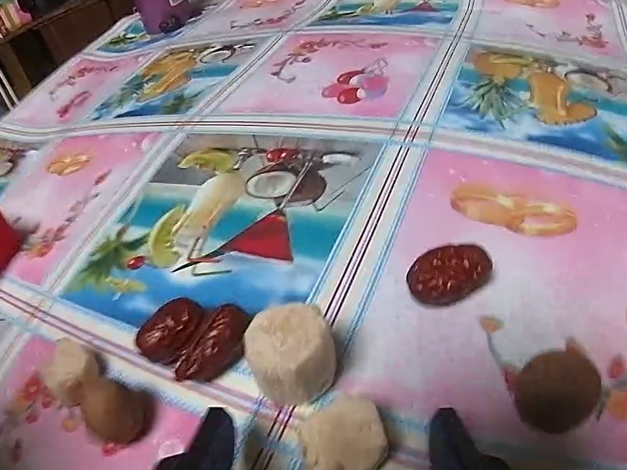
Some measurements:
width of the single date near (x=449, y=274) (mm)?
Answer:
19 millimetres
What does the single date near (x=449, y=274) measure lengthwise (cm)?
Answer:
2.9 centimetres
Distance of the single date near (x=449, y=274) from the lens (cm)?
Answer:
13.8 centimetres
